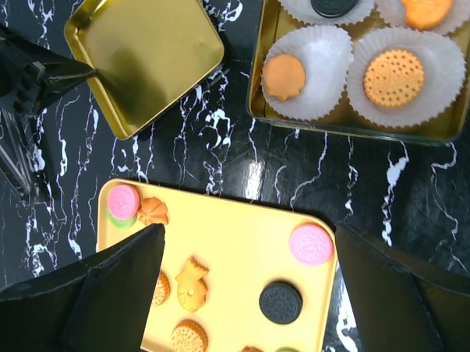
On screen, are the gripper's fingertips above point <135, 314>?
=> Yes
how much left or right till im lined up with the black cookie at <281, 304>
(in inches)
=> Right: 1.3in
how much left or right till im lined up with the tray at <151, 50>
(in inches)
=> Left: 4.6in
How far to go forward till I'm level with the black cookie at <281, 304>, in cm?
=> 3.4cm
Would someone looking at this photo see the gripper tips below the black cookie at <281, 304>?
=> No
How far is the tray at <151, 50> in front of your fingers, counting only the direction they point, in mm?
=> 277mm
